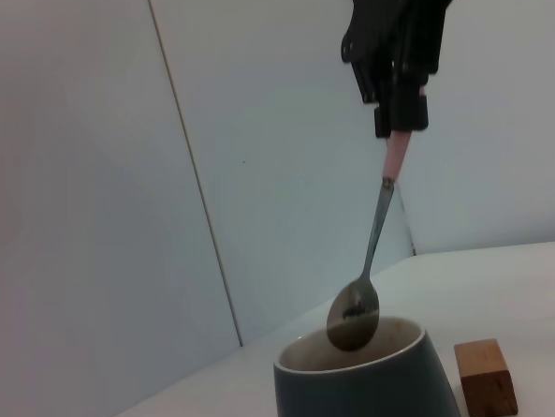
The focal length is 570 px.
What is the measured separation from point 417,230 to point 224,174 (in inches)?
13.98

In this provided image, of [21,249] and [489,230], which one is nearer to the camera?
[21,249]

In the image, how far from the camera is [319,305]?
0.69 meters

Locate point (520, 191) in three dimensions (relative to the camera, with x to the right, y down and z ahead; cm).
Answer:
(30.7, -2.1, 73.2)

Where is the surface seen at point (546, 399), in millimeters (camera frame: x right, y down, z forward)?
(157, 112, 339)

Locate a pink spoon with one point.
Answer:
(355, 311)

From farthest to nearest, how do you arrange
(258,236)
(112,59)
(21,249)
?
(258,236) → (112,59) → (21,249)

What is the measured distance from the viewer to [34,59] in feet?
1.59

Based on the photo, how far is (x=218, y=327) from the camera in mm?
585

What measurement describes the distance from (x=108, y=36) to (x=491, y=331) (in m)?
0.43

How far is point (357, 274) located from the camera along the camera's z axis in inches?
29.69

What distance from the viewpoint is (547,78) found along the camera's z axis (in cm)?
68.2

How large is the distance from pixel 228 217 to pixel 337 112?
0.25m

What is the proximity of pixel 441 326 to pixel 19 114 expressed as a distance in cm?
40.5

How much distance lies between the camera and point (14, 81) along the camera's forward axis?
47.1 centimetres

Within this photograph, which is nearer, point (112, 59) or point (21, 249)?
point (21, 249)

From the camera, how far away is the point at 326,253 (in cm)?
71.8

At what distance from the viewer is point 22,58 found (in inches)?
18.84
